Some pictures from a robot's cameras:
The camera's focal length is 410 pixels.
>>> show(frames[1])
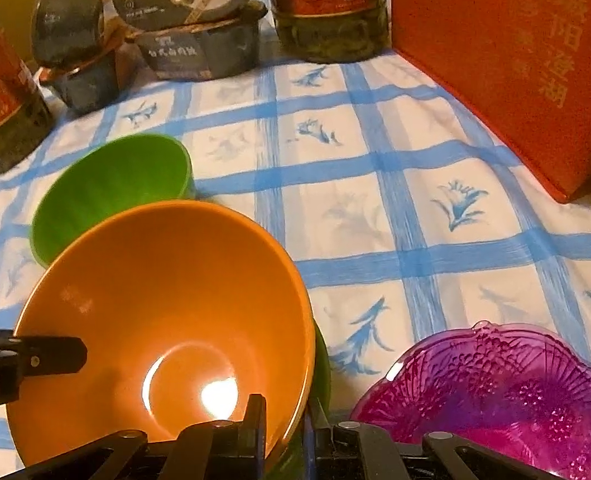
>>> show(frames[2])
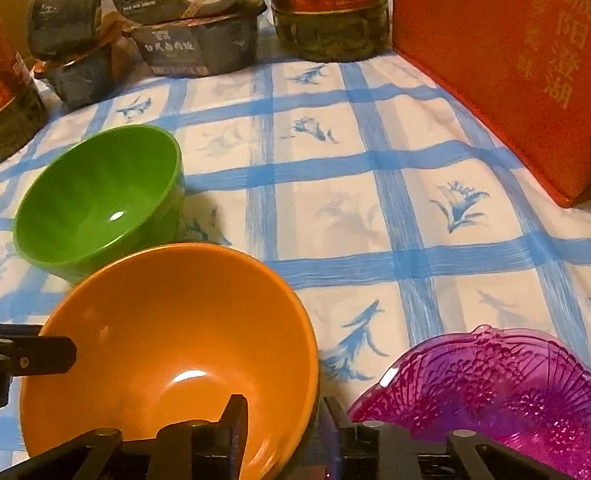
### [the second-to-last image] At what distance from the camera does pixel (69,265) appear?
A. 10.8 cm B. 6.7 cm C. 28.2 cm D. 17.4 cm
D.

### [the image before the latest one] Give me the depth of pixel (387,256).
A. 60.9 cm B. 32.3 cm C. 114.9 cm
B.

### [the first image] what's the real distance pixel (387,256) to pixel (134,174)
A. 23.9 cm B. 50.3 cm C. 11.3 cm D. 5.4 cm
A.

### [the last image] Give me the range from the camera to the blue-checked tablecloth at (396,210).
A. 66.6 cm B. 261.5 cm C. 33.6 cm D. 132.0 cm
C.

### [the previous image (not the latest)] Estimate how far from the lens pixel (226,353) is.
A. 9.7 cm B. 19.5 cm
B.

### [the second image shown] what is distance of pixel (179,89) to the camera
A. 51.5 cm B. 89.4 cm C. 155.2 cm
A.

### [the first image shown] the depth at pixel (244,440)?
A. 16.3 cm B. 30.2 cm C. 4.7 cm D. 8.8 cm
D.

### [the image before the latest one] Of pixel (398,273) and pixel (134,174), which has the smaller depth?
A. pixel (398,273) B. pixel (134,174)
A.

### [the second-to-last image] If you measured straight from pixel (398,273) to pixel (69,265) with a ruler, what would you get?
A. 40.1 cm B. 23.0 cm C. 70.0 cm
B.

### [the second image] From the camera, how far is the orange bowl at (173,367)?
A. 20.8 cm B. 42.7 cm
A.

